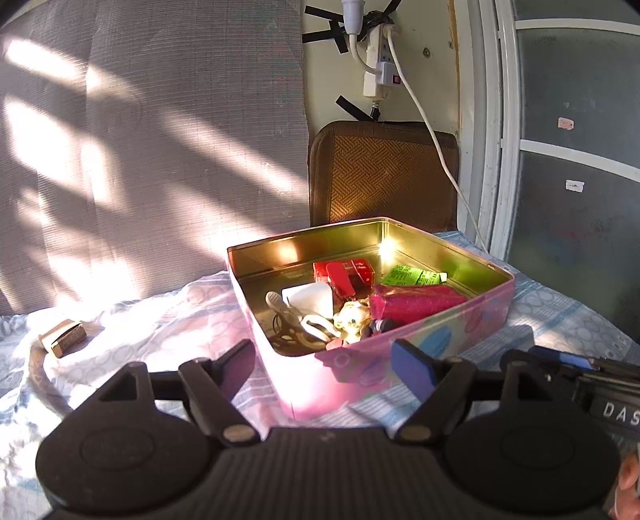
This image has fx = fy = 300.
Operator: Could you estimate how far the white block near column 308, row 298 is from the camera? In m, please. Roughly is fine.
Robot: 0.35 meters
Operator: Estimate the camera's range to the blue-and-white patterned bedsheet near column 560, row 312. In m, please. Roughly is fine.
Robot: 0.35 meters
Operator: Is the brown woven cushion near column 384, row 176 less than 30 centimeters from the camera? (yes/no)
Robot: no
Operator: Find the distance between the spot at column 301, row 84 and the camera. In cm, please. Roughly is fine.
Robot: 42 centimeters
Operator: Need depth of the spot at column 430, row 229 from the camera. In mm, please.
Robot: 658 millimeters
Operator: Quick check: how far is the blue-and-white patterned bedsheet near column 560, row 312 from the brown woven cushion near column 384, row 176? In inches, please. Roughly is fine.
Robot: 15 inches
